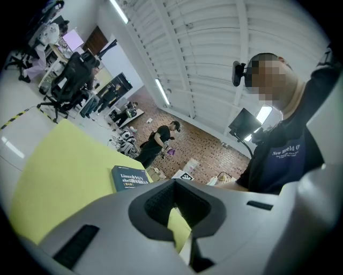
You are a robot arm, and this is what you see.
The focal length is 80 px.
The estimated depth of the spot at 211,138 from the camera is 2.72 meters.
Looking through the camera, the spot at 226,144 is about 2.42 meters away.
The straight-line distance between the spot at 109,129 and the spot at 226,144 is 4.26 meters.
